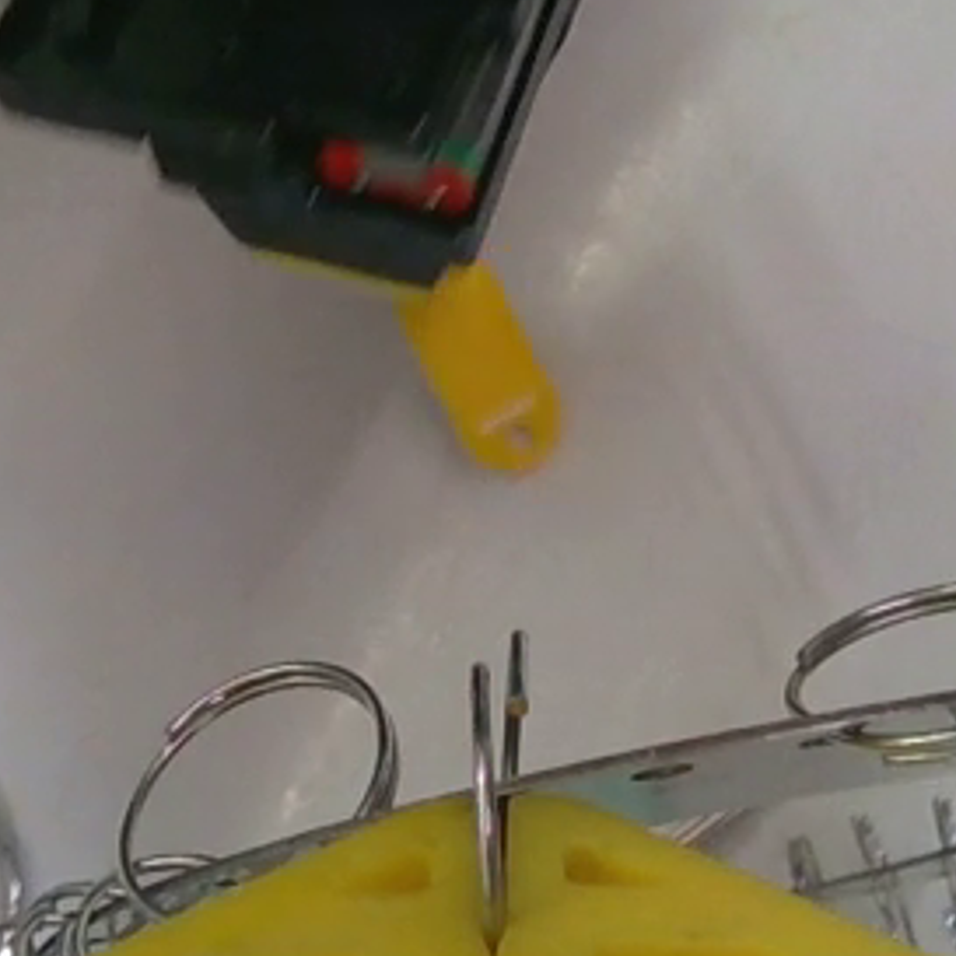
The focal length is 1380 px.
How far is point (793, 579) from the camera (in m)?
0.26
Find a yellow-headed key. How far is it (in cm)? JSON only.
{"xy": [485, 376], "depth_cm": 27.3}
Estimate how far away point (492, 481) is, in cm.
28.9
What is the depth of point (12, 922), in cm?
27.6
